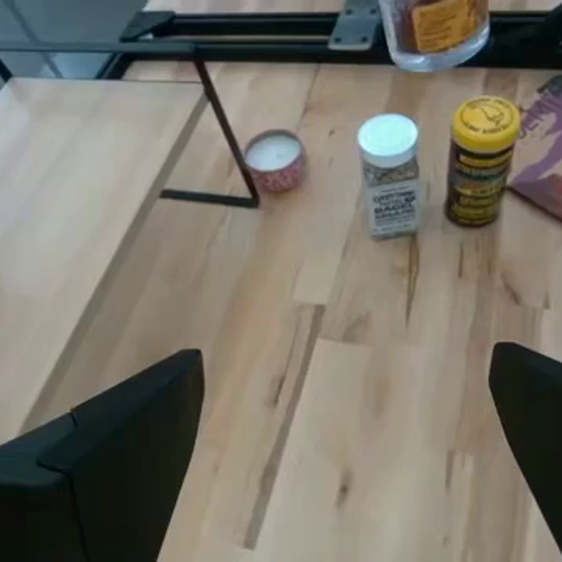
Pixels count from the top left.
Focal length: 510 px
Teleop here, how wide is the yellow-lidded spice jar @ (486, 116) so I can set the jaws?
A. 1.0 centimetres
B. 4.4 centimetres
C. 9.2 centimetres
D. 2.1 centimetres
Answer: B
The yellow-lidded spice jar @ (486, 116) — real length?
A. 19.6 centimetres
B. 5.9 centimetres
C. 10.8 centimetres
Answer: C
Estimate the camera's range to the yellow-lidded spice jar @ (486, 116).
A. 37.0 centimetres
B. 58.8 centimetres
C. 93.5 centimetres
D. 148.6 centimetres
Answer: A
